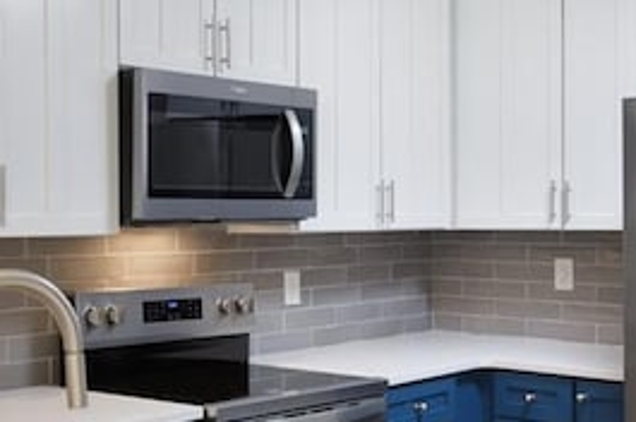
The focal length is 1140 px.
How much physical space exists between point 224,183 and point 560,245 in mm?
1649

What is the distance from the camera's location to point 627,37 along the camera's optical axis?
3865 mm

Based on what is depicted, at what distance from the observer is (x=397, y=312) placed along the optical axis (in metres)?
4.60

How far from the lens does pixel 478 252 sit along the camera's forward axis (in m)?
4.66

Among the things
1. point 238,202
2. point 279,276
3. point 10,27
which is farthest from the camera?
point 279,276

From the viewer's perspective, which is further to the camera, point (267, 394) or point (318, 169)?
point (318, 169)

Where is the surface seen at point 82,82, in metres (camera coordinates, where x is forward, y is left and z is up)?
(2.95, 0.61, 0.33)

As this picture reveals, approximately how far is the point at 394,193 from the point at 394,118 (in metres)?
0.26

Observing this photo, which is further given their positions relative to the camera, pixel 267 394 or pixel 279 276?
pixel 279 276

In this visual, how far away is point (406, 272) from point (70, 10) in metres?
2.15

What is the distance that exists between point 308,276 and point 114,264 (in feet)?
3.14

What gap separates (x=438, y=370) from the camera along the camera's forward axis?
3.63 metres

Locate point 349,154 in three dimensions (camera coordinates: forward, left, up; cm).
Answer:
(387, -10, 19)

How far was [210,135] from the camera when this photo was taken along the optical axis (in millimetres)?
3245

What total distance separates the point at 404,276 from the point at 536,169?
0.82 m

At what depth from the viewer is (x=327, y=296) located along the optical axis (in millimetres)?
4267

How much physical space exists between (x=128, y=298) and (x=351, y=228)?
0.87 meters

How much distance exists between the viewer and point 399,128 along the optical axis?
406 cm

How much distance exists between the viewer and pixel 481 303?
4.65 m

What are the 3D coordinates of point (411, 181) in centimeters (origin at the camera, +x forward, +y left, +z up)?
(411, -34, 11)

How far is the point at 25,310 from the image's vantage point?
3.19 meters

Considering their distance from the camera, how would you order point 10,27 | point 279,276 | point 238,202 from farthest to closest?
point 279,276
point 238,202
point 10,27
